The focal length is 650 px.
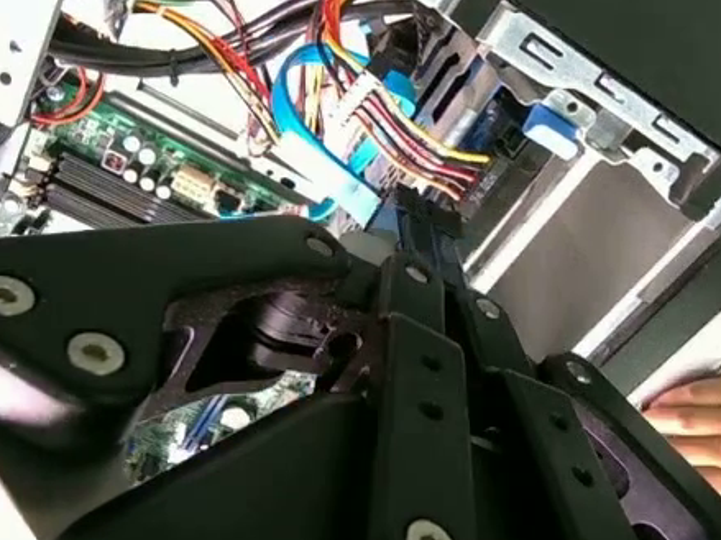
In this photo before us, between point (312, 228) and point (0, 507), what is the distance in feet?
0.21

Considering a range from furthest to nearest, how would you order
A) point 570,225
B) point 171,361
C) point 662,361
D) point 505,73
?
1. point 570,225
2. point 662,361
3. point 505,73
4. point 171,361

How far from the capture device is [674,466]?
10.2cm

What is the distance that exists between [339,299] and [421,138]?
3.93 inches

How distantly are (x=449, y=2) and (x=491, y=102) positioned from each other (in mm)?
43

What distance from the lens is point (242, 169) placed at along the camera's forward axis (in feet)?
1.18

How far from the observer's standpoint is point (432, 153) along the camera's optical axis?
0.20 m

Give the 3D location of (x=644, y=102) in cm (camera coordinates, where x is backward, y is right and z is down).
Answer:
(-18.1, 8.0, -4.7)

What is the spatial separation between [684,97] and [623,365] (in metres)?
0.10

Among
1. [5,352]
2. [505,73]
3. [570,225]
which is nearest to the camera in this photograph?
[5,352]

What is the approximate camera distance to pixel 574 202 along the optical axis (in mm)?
317

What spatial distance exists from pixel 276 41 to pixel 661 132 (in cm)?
16.2

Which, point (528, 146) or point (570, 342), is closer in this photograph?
point (528, 146)

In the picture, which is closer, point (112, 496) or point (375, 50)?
point (112, 496)

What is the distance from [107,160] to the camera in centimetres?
34.5

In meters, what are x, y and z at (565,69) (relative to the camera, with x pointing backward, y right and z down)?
(-0.175, 0.056, -0.054)

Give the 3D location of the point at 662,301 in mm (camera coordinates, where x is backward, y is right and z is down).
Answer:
(-213, 100, 10)

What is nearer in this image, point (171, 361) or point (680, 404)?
point (171, 361)

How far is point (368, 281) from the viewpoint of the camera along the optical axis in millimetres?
119

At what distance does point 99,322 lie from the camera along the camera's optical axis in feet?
0.24

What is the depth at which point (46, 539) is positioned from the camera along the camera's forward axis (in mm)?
62

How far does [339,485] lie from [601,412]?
5.6 cm

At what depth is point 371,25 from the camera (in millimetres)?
311
